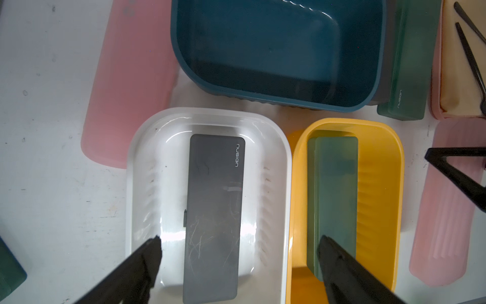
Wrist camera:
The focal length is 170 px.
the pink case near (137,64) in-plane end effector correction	Left: 5 inches, then up: 3 inches
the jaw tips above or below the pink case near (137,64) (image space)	Below
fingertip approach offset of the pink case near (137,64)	6 inches
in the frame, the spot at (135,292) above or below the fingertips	Below
